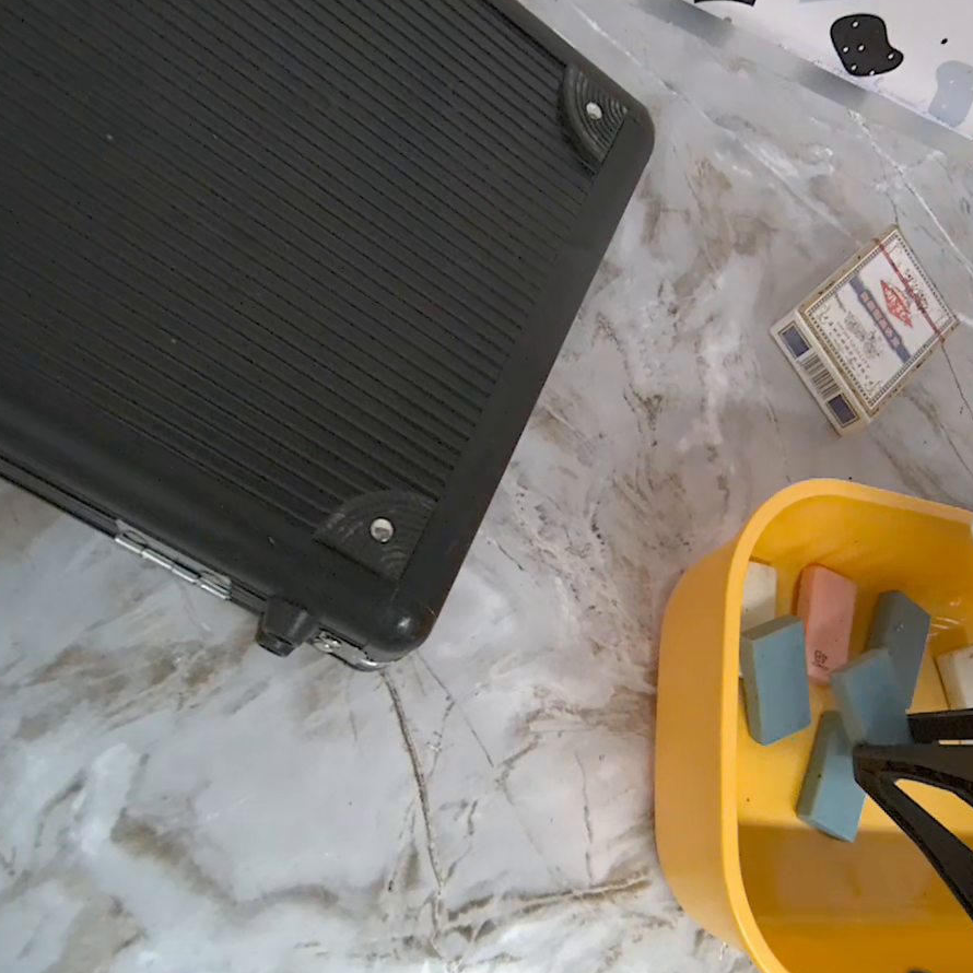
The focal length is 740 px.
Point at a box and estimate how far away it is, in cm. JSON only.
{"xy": [878, 318], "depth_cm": 34.6}
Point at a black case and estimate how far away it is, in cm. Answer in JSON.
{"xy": [171, 200], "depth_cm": 19.6}
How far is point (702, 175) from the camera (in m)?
0.35
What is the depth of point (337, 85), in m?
0.22
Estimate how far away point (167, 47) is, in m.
0.20
